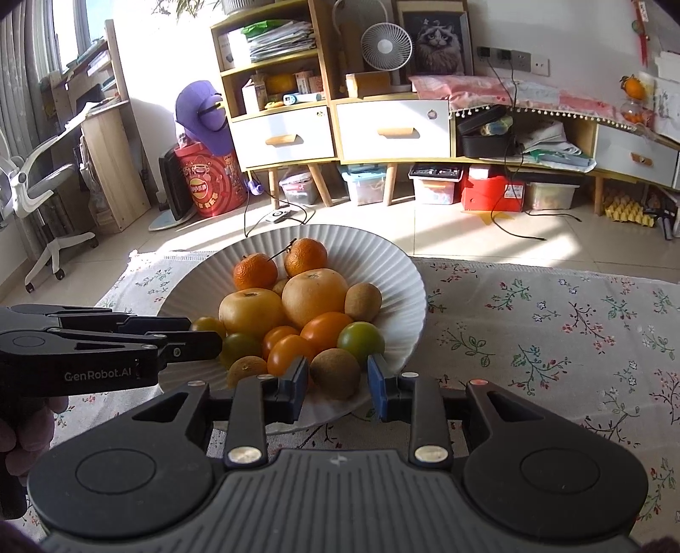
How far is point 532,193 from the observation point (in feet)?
2.993

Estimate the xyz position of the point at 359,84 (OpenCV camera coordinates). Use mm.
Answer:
(69, -619, 812)

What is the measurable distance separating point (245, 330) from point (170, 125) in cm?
158.0

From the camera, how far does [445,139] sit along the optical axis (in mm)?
866

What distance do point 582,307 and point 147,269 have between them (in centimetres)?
48.3

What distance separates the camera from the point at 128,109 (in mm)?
1233

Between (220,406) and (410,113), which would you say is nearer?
(220,406)

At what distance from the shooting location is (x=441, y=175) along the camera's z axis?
0.946 meters

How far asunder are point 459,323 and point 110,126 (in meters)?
1.853

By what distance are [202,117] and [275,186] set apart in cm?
40.6

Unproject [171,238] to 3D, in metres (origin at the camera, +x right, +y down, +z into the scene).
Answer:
(-0.693, -0.211, 1.184)

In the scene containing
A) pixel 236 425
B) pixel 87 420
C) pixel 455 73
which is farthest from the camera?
pixel 455 73

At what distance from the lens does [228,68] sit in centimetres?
84.6

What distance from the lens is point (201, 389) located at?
0.082m

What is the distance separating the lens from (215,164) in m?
1.150

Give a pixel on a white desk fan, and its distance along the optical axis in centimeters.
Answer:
[386,47], 79.9 centimeters

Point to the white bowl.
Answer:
(408,272)

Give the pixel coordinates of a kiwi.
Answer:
(336, 372)

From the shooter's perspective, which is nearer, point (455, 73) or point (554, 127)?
point (554, 127)

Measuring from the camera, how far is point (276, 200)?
118.1 cm

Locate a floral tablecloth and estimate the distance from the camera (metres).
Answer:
(553, 332), 0.202 metres
